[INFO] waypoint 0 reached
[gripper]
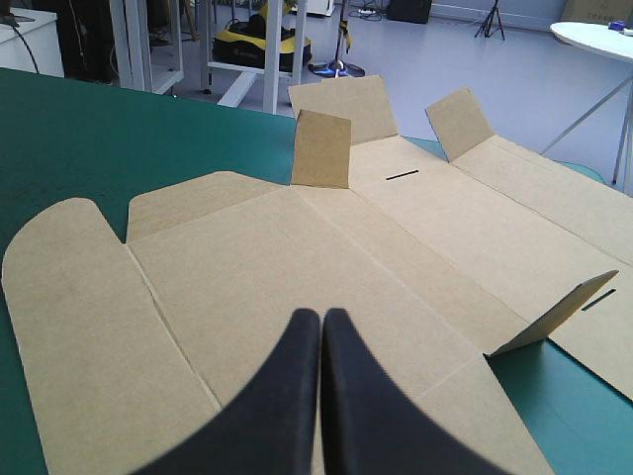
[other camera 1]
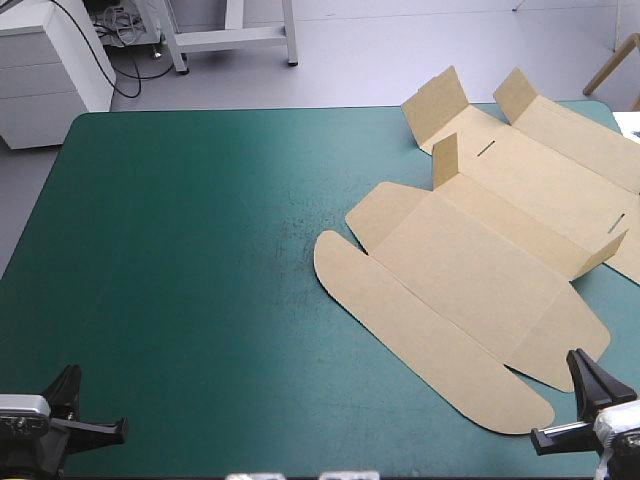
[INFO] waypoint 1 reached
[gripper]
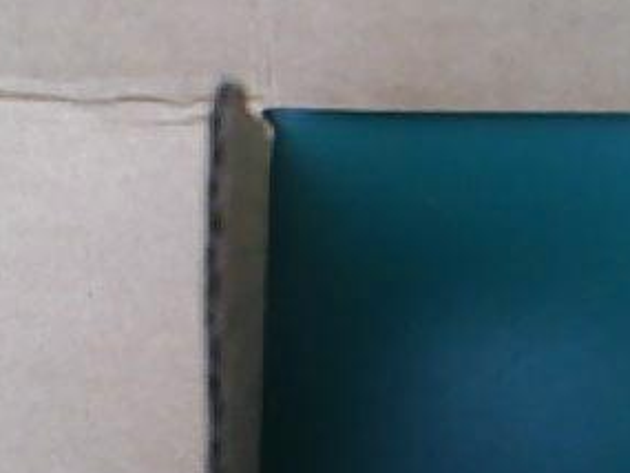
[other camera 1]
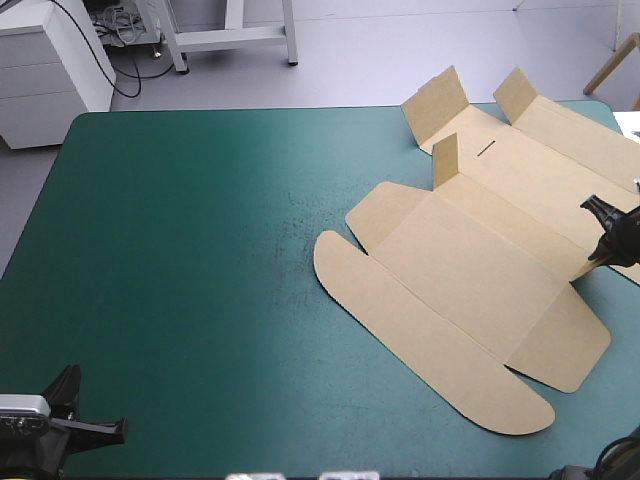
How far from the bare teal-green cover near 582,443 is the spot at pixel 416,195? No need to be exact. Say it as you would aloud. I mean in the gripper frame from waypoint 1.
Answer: forty-four millimetres
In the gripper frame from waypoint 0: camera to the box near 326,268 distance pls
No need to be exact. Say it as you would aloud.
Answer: four hundred seventy-one millimetres
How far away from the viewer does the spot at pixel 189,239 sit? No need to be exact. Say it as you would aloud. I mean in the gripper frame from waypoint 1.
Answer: one hundred sixty-four millimetres
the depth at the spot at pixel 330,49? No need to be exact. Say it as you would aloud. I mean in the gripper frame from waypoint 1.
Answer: one hundred fifty-two millimetres
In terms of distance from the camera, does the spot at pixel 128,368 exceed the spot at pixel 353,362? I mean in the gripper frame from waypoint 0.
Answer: yes
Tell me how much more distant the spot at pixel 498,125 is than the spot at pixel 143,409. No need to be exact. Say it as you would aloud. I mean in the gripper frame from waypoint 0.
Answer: two thousand four hundred seventy-five millimetres
